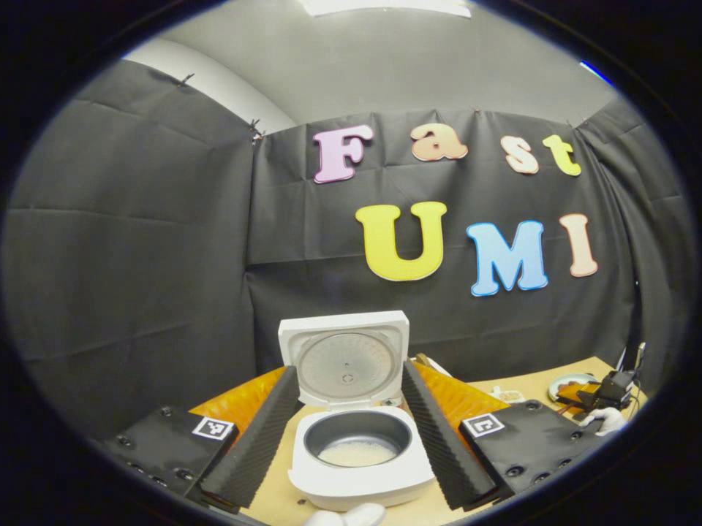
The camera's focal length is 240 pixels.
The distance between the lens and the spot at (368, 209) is 0.96 meters.
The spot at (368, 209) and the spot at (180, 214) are 0.78 meters apart.
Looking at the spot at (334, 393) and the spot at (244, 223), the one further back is the spot at (244, 223).
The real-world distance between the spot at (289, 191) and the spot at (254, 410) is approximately 1.12 meters.
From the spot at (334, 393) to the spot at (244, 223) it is 0.96 meters.
